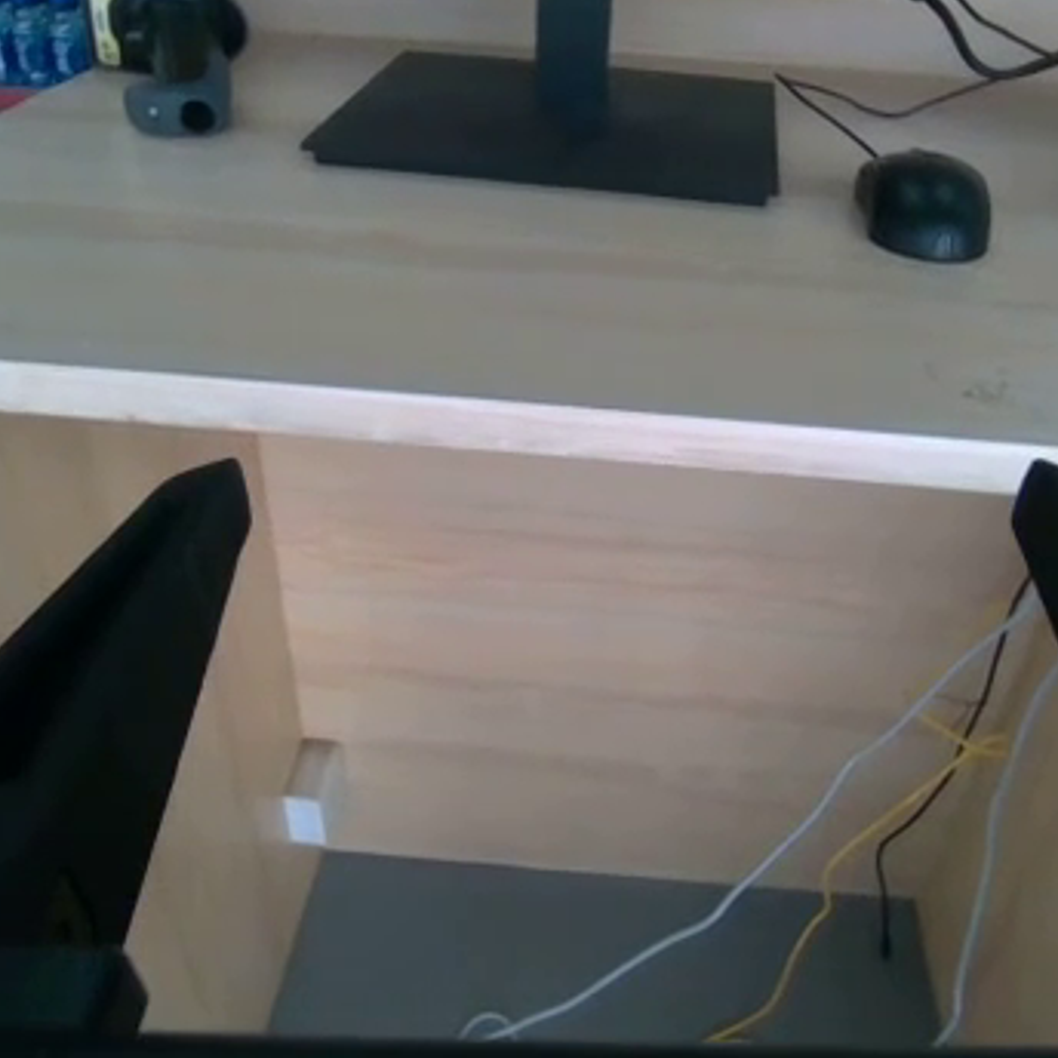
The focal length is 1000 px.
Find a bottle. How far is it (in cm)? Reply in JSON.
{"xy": [1, 19], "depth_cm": 151.4}
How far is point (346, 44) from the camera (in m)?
0.630
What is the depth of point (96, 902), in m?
0.087
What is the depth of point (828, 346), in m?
0.333
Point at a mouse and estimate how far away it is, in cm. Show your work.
Location: (918, 189)
Edge pixels: (859, 207), (988, 207)
Size in the image = 988 - 859 = 129 px
Physical size ≈ 5.2 cm
Depth = focal length * physical size / size in the image = 1000 * 5.2 / 129 = 40.3 cm
